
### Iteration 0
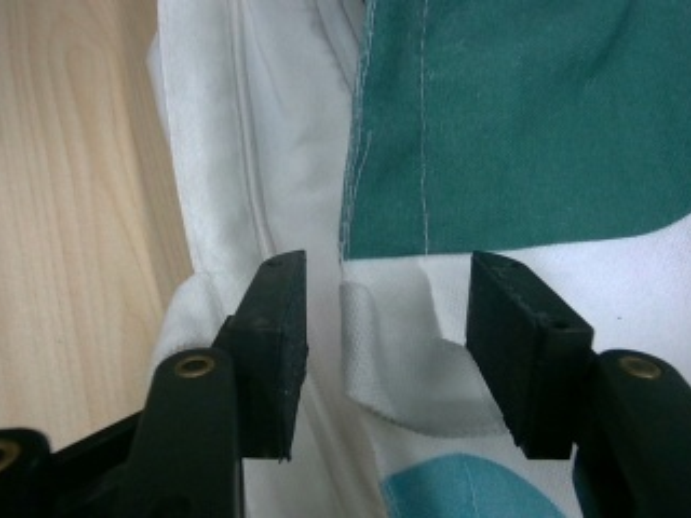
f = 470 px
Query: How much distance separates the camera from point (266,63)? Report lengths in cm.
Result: ~16.6 centimeters
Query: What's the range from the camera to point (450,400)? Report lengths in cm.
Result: ~11.0 centimeters

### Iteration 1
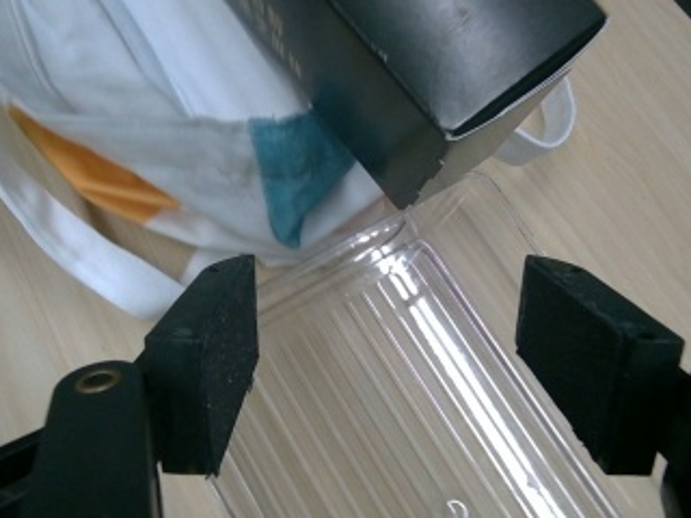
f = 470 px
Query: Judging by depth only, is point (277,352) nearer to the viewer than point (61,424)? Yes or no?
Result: no
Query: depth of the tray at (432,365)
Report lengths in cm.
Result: ~25.2 centimeters

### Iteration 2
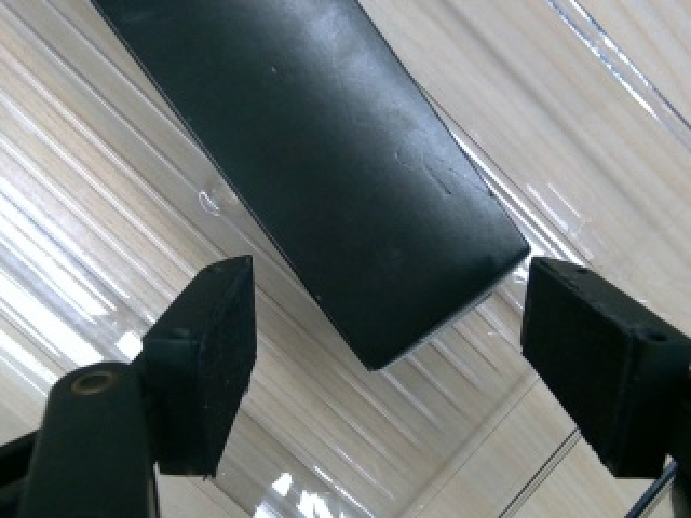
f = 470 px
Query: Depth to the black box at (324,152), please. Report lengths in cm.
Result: ~12.2 centimeters
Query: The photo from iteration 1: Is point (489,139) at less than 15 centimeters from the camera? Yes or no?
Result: yes
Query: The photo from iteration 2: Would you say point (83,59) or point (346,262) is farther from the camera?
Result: point (83,59)
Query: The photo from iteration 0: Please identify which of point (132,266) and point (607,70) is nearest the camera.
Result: point (607,70)
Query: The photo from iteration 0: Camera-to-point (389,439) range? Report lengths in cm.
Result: ~14.1 centimeters
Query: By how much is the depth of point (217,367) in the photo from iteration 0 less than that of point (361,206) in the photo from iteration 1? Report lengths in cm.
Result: 14.4 centimeters
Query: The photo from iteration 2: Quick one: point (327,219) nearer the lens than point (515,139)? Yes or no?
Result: yes
